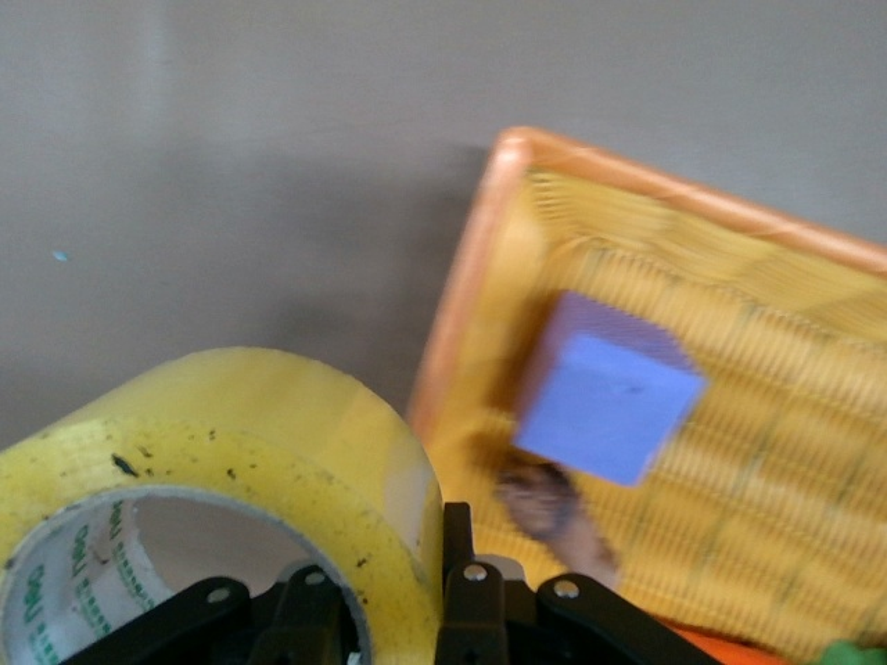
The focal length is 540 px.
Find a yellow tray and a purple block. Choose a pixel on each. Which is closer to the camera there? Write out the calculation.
Yellow tray: at (750, 539), depth ~ 30.2 cm
Purple block: at (611, 384), depth ~ 22.7 cm
Comparison: 22.7 < 30.2
Closer to the camera: purple block
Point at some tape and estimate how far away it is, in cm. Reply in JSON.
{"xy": [269, 435], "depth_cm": 10.0}
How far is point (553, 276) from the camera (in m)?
0.276
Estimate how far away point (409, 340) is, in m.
0.308
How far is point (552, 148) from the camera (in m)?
0.206
